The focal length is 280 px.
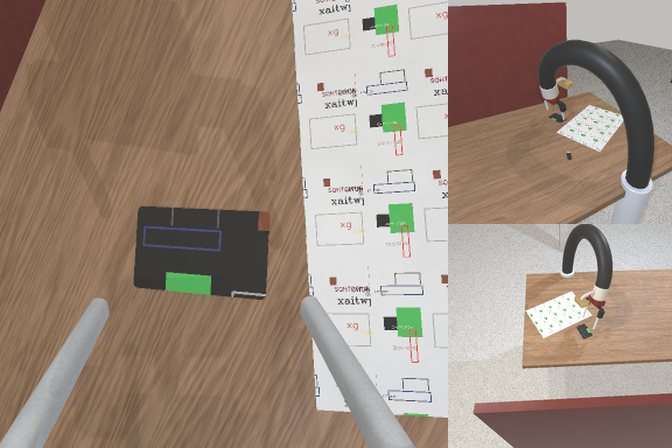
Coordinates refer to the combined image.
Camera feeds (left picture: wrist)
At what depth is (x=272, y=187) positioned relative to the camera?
176 millimetres

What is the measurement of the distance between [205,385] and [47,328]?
0.383 feet

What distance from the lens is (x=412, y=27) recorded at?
0.559 feet

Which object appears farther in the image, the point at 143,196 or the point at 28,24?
the point at 28,24

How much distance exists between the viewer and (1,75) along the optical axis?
493 millimetres

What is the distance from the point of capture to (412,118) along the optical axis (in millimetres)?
169

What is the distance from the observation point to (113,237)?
187mm

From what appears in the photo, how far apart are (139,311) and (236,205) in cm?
9.4

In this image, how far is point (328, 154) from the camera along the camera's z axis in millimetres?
173

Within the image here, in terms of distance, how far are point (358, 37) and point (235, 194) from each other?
0.117 m

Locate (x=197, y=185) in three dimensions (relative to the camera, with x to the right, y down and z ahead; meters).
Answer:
(-0.017, -0.024, 0.182)

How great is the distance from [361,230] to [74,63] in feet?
0.728

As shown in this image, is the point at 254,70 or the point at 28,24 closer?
the point at 254,70

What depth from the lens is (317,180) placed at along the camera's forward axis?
17.3cm

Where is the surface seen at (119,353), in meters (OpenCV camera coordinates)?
(-0.070, 0.086, 0.184)

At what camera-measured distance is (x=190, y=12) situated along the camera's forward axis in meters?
0.186

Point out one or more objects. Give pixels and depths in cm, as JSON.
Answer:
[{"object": "card", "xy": [202, 251], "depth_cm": 17.9}]
